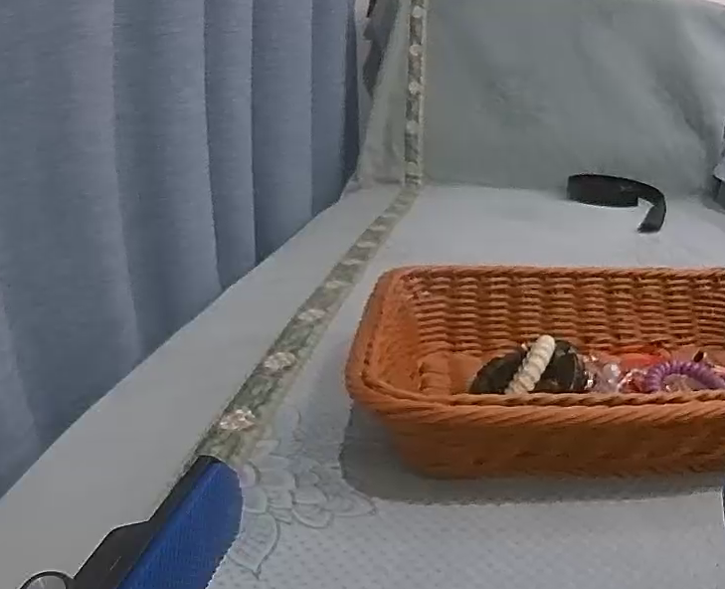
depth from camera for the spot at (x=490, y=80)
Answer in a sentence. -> The spot at (x=490, y=80) sits about 1.171 m away.
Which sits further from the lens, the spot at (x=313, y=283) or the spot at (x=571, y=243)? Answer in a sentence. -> The spot at (x=571, y=243) is more distant.
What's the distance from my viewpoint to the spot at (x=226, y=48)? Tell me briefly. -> About 0.737 m.
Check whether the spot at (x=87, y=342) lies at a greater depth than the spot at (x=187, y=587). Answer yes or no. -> Yes.
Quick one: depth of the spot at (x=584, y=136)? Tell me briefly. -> Approximately 1.138 m.
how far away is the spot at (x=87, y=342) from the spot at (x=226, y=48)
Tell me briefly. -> Just about 0.420 m.
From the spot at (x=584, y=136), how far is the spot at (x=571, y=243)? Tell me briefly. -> Roughly 0.498 m in a straight line.
